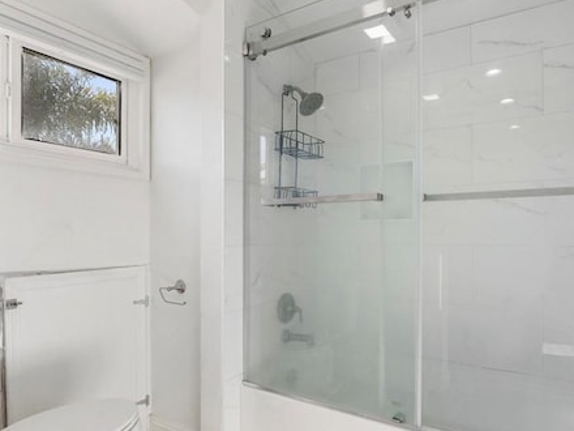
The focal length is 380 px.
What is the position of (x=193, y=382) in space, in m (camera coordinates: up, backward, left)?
(-0.91, -2.03, 0.51)

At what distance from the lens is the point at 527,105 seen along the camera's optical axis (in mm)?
1891

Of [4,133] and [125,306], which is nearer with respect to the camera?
[4,133]

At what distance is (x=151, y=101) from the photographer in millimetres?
2286

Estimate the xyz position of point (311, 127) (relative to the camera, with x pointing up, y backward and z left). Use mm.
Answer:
(442, -1947, -121)

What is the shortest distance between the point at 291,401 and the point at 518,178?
5.28ft

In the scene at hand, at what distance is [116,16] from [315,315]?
1.75 metres

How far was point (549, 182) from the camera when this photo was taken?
1875 mm

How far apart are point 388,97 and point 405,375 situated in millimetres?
1236

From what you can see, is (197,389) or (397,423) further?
(197,389)

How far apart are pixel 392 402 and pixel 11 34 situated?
228cm

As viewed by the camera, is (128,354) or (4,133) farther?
(128,354)

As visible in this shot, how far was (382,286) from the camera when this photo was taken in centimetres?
174

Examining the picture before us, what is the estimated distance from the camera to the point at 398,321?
1.69 meters

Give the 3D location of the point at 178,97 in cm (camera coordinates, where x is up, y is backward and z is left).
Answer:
(66, -217, 61)

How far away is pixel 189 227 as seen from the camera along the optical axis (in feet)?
6.77

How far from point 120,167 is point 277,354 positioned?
1325 millimetres

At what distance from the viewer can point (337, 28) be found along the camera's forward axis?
1839 mm

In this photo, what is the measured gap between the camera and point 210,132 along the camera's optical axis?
74.3 inches

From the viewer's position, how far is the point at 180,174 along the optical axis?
2.12m

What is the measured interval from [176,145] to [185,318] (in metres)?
0.96
